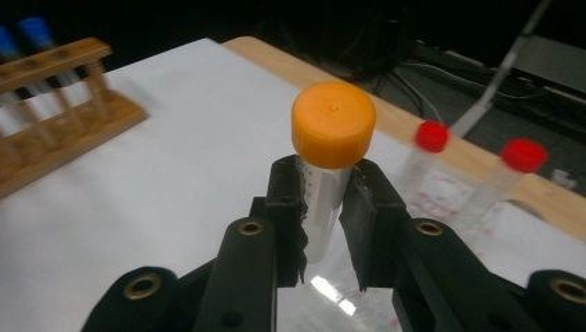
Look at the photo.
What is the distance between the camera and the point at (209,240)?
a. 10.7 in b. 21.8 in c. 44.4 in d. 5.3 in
a
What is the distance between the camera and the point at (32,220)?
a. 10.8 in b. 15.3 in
a
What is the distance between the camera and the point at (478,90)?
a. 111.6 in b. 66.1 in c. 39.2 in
b
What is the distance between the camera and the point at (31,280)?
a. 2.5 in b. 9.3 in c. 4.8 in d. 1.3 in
b
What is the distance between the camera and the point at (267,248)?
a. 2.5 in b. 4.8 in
a
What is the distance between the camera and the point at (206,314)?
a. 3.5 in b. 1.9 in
b
